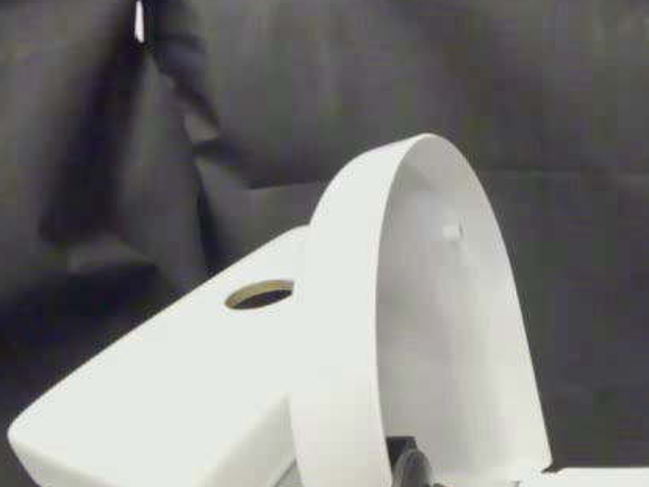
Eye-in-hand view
How far does the camera sit from pixel x=260, y=60? In centimetres, please.

Approximately 57.4 cm.

Please identify which of pixel x=246, y=315 and pixel x=554, y=80 is nearest the camera.

Going with pixel x=246, y=315.

Depth to pixel x=326, y=72, please. In centimetres, please.

Close to 58.1 cm.

